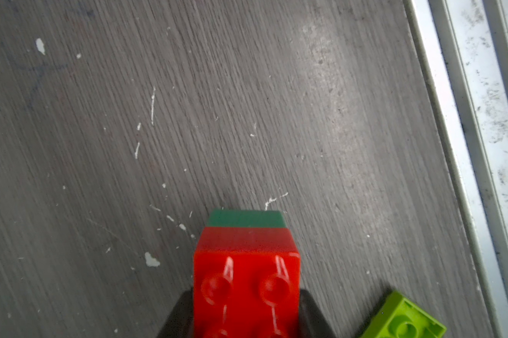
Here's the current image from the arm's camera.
**Suppose a depth sensor's output is colored so far things are bright and near things are dark. Which of the lime oblong brick near x=403, y=334 or the red block near x=247, y=259 shows up brighter? Return JSON.**
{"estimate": "the lime oblong brick"}

**If each object's y is its pixel distance from the top edge of the image, which is nearer zero, the red block near x=247, y=259 or the lime oblong brick near x=403, y=334? Return JSON.**
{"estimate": "the red block"}

**From the camera's spot, on which side of the lime oblong brick near x=403, y=334 should I tell someone to look for the red block near x=247, y=259, left or right? Return JSON.**
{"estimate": "left"}

**If the camera fired its flash, would the lime oblong brick near x=403, y=334 catch less of that light than the red block near x=247, y=259? Return JSON.**
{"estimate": "yes"}

**To shift a zoomed-in viewing window from the lime oblong brick near x=403, y=334 over to the red block near x=247, y=259, would the window move right or left? Return JSON.**
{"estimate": "left"}

